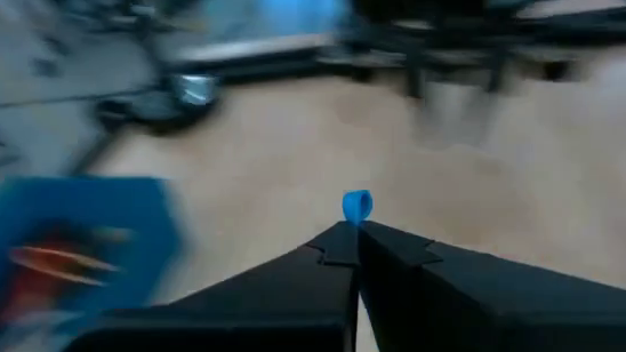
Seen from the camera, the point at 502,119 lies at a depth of 15.1 inches.
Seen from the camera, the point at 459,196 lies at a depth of 12.4 inches.
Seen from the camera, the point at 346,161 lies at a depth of 15.1 inches.
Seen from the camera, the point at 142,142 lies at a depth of 20.1 inches.
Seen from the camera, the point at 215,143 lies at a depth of 18.4 inches.
